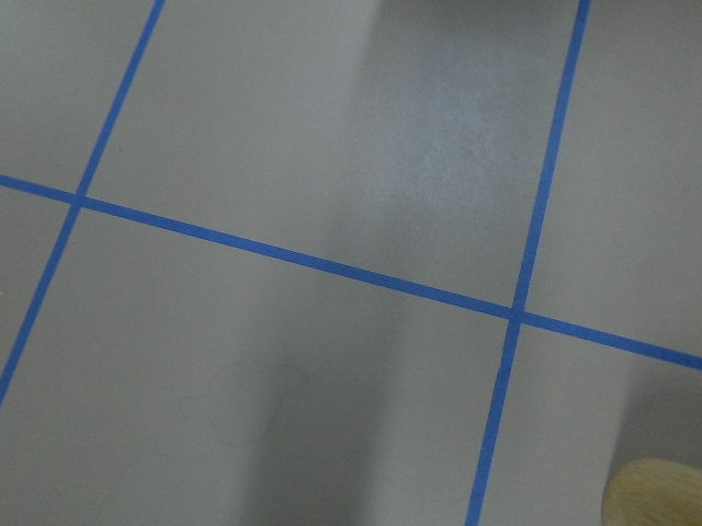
Q1. Can you see whether the point at (155,37) or the point at (147,477) is farther from the camera?
A1. The point at (155,37).

Q2. Check: the point at (556,507) nearer than 800 mm to camera?
A2. Yes.

Q3. Can you tell how far the point at (148,326) is from the camera? Report lengths in millimetres. No need to be exact.
A3. 435 mm.

Q4. Please verify whether the lens is less than 1000 mm from the point at (389,275).
A4. Yes.

Q5. Find the distance between the point at (114,458) and the camera. Report lengths in millimetres. No need to be exact.
A5. 414 mm.

